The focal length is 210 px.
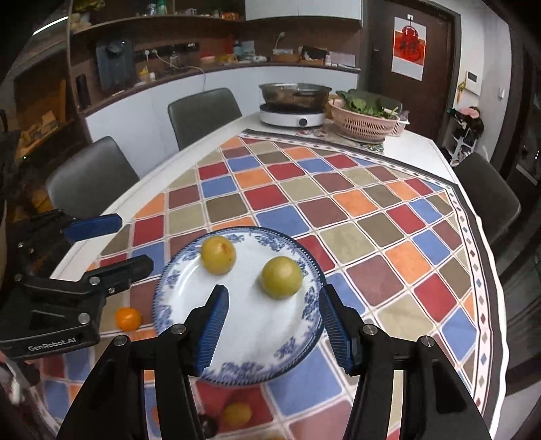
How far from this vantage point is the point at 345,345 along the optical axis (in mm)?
66

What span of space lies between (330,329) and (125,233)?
1.291 feet

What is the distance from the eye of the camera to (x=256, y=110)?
1660 millimetres

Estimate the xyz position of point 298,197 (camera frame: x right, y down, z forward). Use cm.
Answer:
(4.6, -6.7, 38.4)

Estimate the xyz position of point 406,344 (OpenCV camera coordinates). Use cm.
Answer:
(5.3, 4.4, 6.2)

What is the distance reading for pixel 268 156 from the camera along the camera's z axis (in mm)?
504

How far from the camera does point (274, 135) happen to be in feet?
2.00

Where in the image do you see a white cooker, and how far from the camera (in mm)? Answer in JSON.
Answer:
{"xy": [293, 108], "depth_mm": 611}

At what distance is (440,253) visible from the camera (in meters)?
0.28

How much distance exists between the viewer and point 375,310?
22.8 centimetres

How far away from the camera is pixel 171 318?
8.46 inches

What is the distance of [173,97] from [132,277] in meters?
1.20

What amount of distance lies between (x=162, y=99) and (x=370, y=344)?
125.2 cm

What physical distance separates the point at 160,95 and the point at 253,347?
3.914 feet

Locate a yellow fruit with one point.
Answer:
(237, 415)

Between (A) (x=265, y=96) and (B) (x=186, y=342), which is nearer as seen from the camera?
(B) (x=186, y=342)

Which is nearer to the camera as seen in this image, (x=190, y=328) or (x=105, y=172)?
(x=190, y=328)

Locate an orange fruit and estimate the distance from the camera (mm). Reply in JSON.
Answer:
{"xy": [127, 318], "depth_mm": 195}

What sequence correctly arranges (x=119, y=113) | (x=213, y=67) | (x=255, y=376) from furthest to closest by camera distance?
1. (x=213, y=67)
2. (x=119, y=113)
3. (x=255, y=376)

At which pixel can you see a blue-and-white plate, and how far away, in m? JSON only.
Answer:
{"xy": [250, 338], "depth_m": 0.209}

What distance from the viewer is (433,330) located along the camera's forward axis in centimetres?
19.5
